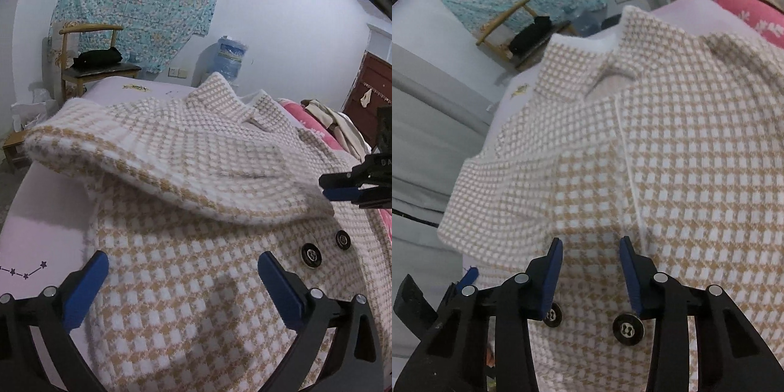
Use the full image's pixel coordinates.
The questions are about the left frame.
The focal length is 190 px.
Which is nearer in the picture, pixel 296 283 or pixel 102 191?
pixel 296 283

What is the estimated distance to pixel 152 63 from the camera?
3.956ft

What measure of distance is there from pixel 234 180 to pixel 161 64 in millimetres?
1545

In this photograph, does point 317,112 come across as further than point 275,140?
Yes

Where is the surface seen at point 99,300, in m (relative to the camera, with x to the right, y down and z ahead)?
(-0.054, 0.060, 0.083)

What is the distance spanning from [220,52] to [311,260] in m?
1.60

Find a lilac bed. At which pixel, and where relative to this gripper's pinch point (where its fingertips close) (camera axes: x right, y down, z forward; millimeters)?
(39,229), offset (-111, -15, -24)

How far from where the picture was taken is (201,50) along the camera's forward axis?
4.084 ft

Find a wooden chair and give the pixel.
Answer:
[64,54]

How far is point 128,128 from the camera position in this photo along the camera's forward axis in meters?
0.19

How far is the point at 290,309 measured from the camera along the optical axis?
0.06m

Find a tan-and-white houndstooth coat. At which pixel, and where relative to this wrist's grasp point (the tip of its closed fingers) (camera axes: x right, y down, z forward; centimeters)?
(180,301), offset (0.3, 2.5, -2.8)

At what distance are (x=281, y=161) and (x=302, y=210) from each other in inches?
2.87

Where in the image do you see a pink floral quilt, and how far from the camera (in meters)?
[316, 129], 0.456 meters

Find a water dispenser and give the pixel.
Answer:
[229,60]

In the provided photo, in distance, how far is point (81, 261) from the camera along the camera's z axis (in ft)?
0.34

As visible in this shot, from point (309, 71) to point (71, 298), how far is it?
7.766 ft

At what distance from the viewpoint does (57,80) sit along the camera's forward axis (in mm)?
913

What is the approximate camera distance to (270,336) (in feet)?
0.31

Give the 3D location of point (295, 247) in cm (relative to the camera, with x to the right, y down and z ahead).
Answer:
(9.5, 4.7, 15.3)

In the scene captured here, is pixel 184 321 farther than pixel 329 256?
No

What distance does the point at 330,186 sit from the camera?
0.517 ft
